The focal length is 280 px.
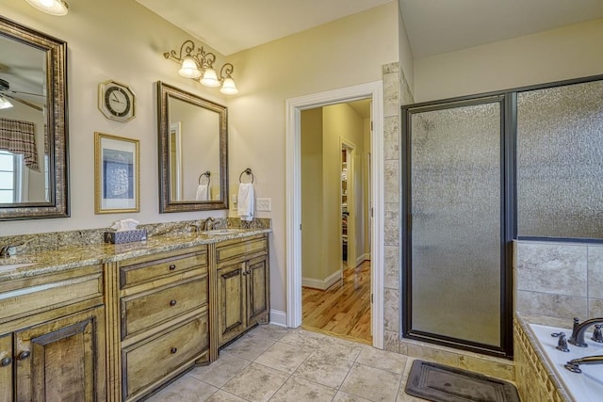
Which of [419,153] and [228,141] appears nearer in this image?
[419,153]

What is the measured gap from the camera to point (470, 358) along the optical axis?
201 cm

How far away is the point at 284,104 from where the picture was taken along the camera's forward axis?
8.83 feet

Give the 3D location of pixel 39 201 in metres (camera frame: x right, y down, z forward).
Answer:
(-1.54, 0.00, 1.66)

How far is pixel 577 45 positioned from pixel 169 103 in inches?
145

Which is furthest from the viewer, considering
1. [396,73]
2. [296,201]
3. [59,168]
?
[296,201]

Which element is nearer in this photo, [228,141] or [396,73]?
[396,73]

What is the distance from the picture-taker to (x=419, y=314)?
7.32 ft

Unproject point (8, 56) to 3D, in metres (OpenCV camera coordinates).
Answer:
(-1.63, -0.80, 1.58)

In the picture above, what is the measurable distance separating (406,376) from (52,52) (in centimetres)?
308

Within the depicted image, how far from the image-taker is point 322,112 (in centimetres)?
375

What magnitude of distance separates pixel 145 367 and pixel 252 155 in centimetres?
192

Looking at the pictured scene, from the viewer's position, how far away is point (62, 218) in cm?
177

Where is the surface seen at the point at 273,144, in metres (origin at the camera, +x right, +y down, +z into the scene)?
(-0.27, -0.55, 2.74)

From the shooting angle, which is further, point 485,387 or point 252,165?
point 252,165

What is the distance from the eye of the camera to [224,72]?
115 inches

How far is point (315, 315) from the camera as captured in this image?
9.75 ft

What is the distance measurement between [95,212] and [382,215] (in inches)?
81.7

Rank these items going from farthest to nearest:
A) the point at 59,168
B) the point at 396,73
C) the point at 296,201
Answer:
the point at 296,201 > the point at 396,73 > the point at 59,168

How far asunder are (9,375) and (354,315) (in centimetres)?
257

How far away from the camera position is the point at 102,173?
1.97 metres

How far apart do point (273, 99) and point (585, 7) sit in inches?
107

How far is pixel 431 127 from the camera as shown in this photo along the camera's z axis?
2.19 m
